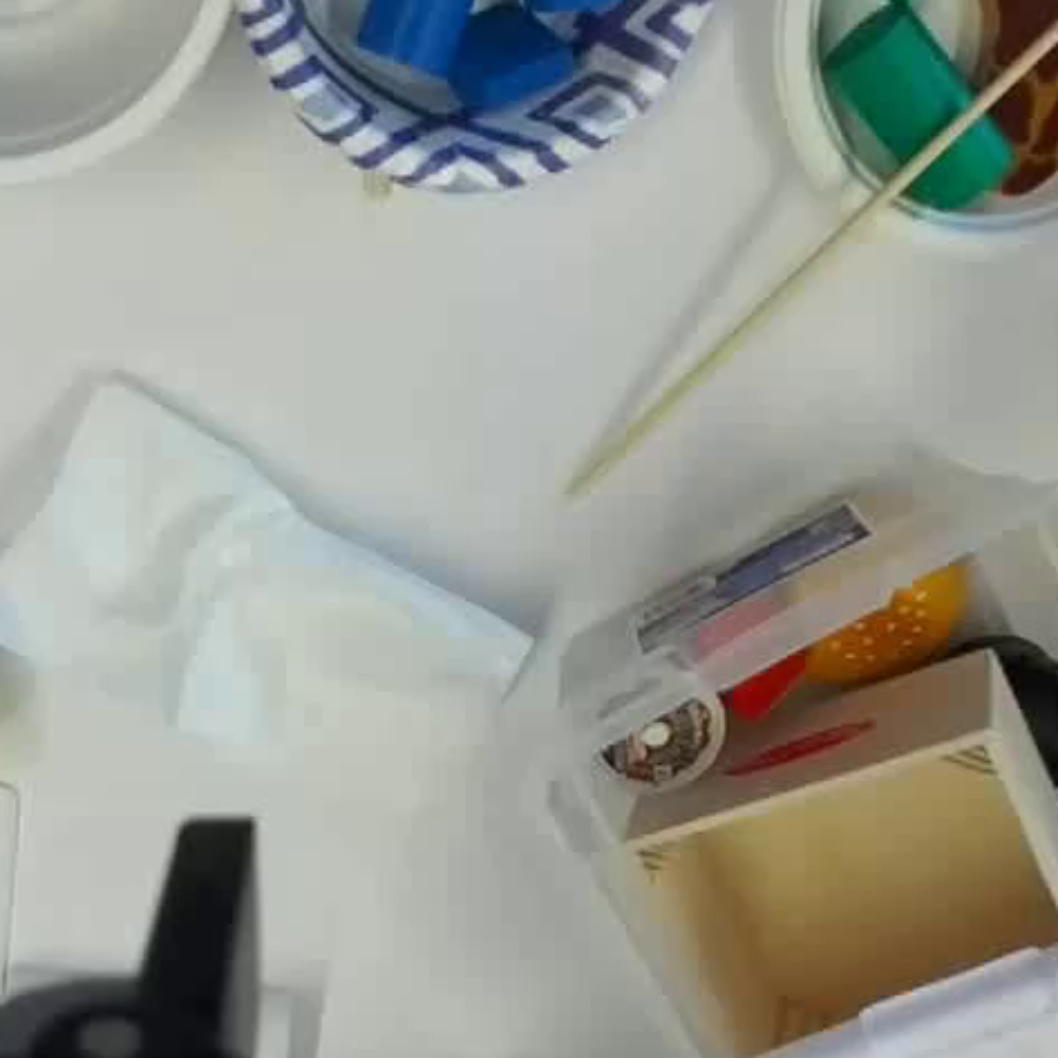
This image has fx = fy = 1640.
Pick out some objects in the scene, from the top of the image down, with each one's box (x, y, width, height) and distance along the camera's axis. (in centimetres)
- blue block: [447, 2, 128, 105], 49.1 cm
- green cylinder block: [823, 4, 193, 206], 50.8 cm

